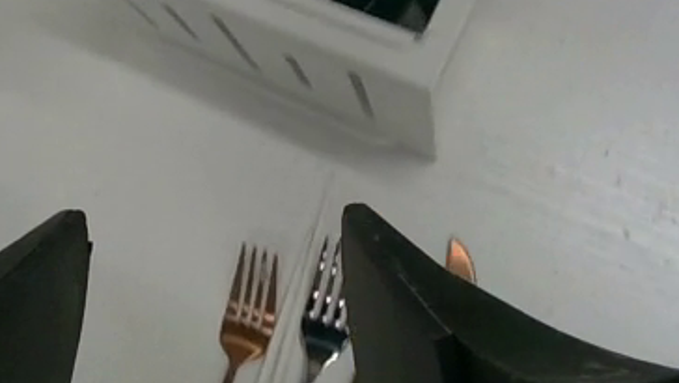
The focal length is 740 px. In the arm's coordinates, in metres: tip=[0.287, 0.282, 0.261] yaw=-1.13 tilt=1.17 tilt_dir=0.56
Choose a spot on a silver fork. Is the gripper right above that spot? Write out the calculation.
Silver fork: at (325, 318)
Where the gripper would land: (361, 289)
Offset right in the picture ~ -0.019 m
Offset up in the picture ~ -0.014 m
Picture right, in the arm's axes = (cos(yaw), sin(yaw)) = (cos(-1.13), sin(-1.13)) = (0.427, -0.904)
Picture up, in the arm's axes = (-sin(yaw), cos(yaw)) = (0.904, 0.427)
Move = offset right * picture right + offset up * picture up = -0.019 * (0.427, -0.904) + (-0.014) * (0.904, 0.427) = (-0.021, 0.011) m
Target = tip + move = (0.287, 0.282) + (-0.021, 0.011) = (0.266, 0.293) m
Length of the move = sqrt((-0.021)**2 + 0.011**2) = 0.024 m
Lined up (within 0.02 m)? 0.024 >= 0.02, so no
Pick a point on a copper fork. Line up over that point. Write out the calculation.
Copper fork: at (247, 327)
Where the gripper would land: (361, 289)
Offset right in the picture ~ -0.060 m
Offset up in the picture ~ -0.018 m
Picture right, in the arm's axes = (cos(yaw), sin(yaw)) = (cos(-1.13), sin(-1.13)) = (0.427, -0.904)
Picture up, in the arm's axes = (-sin(yaw), cos(yaw)) = (0.904, 0.427)
Move = offset right * picture right + offset up * picture up = -0.060 * (0.427, -0.904) + (-0.018) * (0.904, 0.427) = (-0.042, 0.047) m
Target = tip + move = (0.287, 0.282) + (-0.042, 0.047) = (0.245, 0.329) m
Length of the move = sqrt((-0.042)**2 + 0.047**2) = 0.063 m
Already lined up (within 0.02 m)? 0.063 >= 0.02, so no
